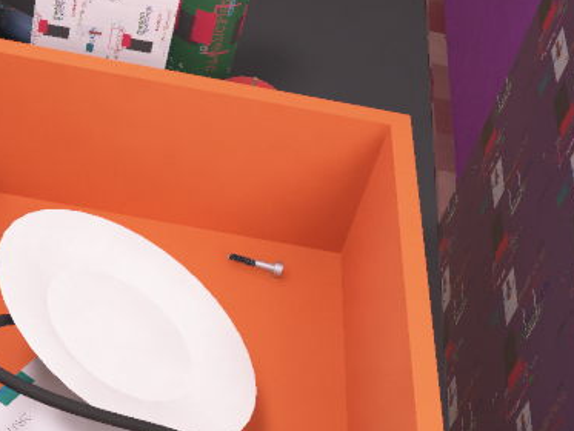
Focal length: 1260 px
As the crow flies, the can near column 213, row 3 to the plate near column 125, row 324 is 27.3cm.
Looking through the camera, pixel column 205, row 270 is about 84.0cm away.
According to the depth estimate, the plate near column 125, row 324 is 72.3cm from the camera.
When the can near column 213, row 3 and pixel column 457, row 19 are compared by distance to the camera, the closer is the can near column 213, row 3.
